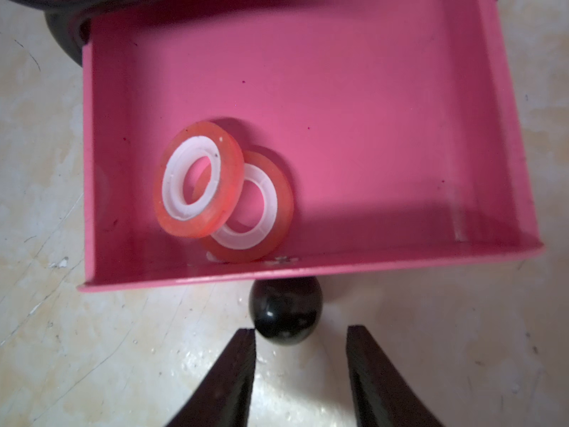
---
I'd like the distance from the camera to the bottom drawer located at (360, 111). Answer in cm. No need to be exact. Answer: 11 cm
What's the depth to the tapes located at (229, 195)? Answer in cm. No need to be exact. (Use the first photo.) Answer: 11 cm
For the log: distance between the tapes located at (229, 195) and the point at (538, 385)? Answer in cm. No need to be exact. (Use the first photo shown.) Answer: 15 cm
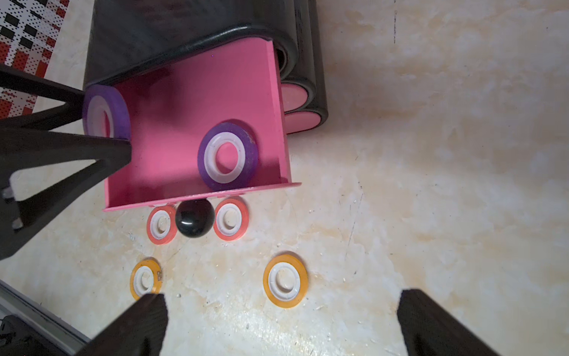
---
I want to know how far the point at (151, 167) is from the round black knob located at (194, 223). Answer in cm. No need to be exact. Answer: 9 cm
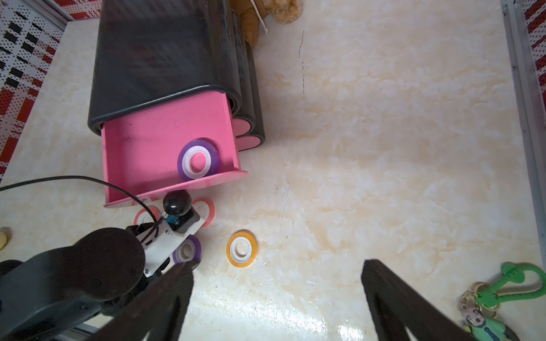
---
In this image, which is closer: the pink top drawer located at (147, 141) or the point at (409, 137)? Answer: the pink top drawer located at (147, 141)
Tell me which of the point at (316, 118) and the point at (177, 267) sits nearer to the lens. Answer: the point at (177, 267)
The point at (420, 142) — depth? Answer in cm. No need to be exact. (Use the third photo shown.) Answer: 33 cm
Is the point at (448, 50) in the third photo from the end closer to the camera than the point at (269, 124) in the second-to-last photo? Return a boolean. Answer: true
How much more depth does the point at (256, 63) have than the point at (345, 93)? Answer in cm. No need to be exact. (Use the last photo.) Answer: 6 cm
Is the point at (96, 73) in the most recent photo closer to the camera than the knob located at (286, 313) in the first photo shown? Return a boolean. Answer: false
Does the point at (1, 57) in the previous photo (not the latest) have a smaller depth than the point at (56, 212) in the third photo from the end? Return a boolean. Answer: false
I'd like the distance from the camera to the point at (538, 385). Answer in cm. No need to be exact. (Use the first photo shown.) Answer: 10 cm
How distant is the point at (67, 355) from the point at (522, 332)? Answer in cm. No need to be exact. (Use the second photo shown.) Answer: 59 cm
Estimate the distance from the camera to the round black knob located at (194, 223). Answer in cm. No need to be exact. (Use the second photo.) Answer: 20 cm
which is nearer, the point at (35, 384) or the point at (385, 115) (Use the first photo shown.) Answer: the point at (385, 115)
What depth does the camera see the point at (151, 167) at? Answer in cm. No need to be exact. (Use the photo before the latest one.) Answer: 24 cm
